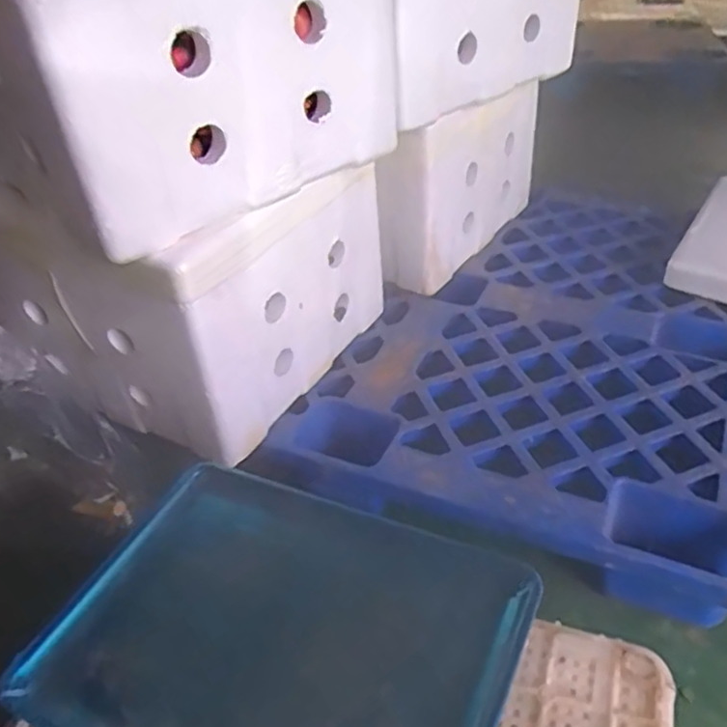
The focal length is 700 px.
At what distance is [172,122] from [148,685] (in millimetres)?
560

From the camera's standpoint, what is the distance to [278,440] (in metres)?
1.07

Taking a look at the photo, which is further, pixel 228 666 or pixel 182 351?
pixel 182 351

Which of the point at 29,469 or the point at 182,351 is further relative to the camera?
the point at 29,469

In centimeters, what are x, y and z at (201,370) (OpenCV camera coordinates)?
(-20.2, 0.7, 90.4)

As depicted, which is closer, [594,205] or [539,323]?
[539,323]

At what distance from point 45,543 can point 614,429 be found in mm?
846

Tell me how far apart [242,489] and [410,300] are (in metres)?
0.75

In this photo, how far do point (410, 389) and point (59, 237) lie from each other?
0.55m

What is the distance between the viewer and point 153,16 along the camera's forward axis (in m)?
0.69

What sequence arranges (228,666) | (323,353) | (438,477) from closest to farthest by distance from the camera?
1. (228,666)
2. (438,477)
3. (323,353)

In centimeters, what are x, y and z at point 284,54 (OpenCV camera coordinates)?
(-9.3, -36.7, 82.8)

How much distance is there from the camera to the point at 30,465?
1.01 metres

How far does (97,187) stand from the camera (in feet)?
2.57

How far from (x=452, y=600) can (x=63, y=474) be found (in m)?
0.67

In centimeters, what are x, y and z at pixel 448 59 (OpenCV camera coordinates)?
(13.1, -46.9, 105.7)

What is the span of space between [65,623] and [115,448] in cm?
50.1

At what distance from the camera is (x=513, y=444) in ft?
3.39

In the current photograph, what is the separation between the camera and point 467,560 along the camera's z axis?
57.0 centimetres

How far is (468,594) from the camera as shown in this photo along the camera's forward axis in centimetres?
54.1

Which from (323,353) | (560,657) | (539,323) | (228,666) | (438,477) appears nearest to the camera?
(228,666)

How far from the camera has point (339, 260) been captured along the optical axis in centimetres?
110.7

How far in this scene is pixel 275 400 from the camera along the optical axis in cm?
107.2
